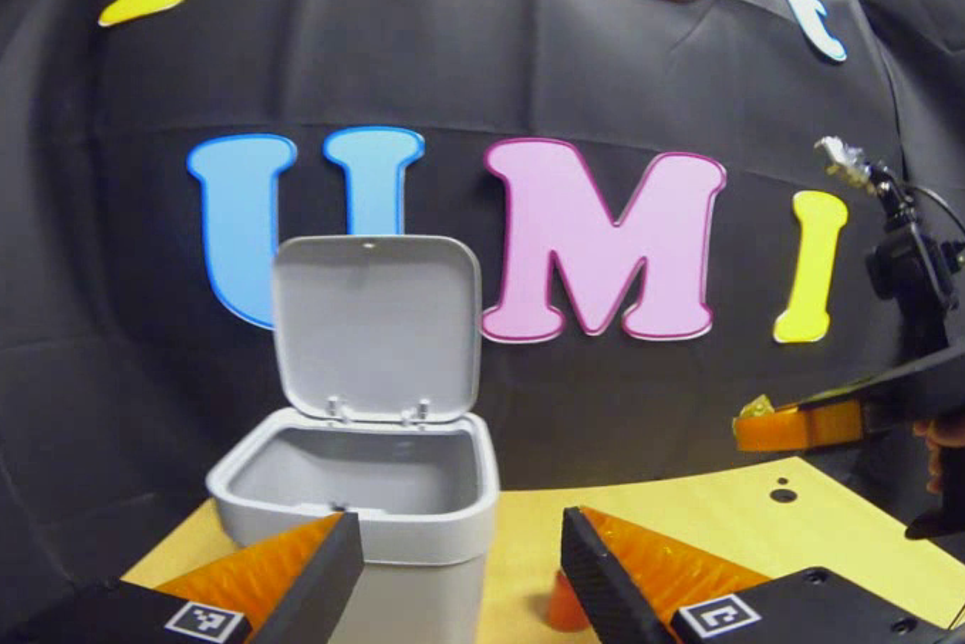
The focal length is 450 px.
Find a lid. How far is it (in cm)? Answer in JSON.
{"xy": [375, 293], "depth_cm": 42.2}
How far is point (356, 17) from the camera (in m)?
0.527
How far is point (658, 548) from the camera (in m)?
0.102
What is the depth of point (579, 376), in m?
0.663
